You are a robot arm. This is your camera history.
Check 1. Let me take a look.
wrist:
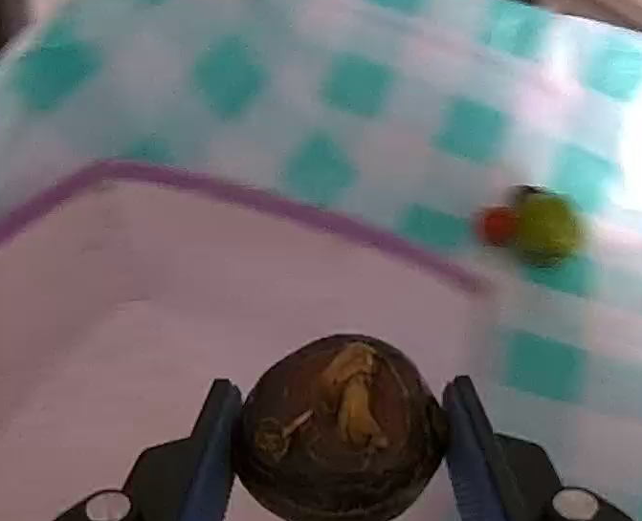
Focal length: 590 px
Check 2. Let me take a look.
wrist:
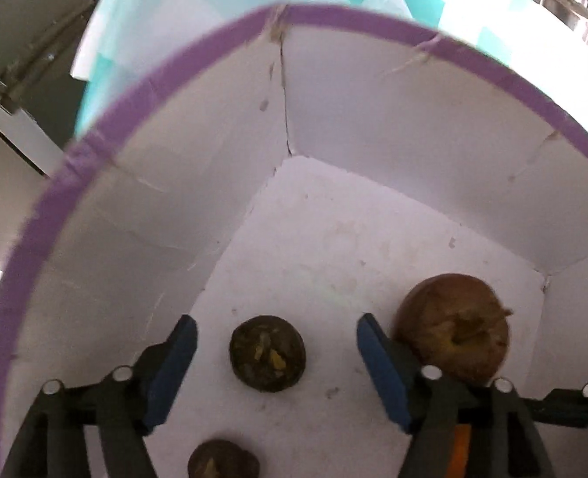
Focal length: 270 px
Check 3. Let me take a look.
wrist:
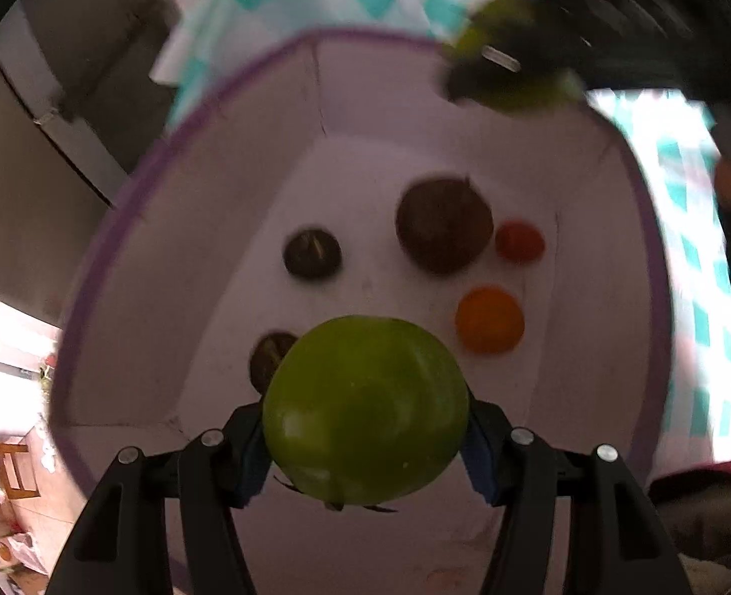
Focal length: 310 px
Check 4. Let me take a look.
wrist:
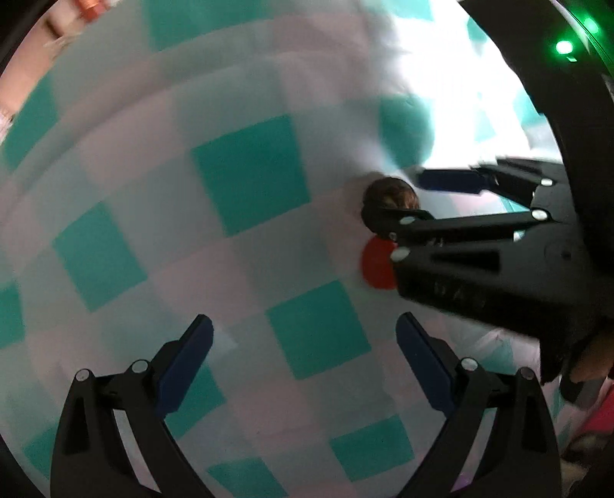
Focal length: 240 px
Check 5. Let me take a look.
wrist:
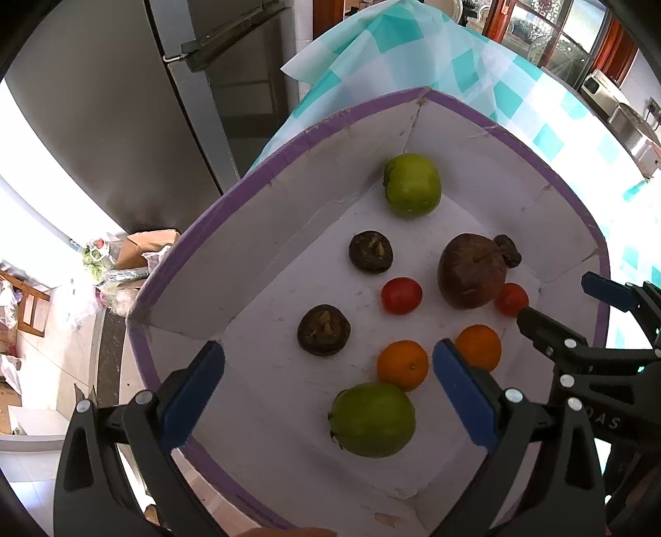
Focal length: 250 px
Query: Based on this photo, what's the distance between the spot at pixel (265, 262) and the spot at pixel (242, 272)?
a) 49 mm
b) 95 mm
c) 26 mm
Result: c)
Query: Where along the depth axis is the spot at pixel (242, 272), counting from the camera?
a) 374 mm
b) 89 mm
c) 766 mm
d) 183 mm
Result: d)
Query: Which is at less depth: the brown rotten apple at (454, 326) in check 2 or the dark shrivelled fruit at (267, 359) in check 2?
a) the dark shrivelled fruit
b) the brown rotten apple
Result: b)
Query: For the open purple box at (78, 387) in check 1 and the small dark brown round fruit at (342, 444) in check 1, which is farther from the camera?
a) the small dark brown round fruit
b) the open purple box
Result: b)
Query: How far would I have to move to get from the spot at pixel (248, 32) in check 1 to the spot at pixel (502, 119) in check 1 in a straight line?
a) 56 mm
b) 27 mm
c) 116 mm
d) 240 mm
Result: d)
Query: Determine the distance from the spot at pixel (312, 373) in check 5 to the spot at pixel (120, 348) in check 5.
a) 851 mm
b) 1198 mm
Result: b)
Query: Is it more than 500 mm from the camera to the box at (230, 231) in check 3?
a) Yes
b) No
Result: b)
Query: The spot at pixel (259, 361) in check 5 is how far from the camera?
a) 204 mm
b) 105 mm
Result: a)
